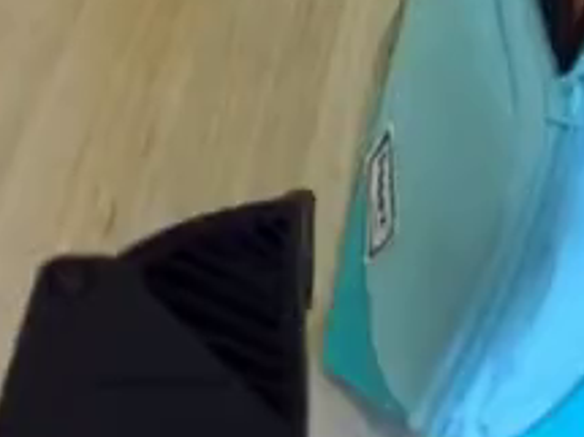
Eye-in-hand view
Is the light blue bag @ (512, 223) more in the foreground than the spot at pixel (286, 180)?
yes
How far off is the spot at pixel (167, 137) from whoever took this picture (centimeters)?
about 32.4 centimeters
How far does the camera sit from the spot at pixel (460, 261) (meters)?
about 0.223 meters
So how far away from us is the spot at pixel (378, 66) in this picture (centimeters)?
about 33.8 centimeters
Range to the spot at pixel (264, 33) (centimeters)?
about 34.5 centimeters
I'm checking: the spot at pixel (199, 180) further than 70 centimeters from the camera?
no
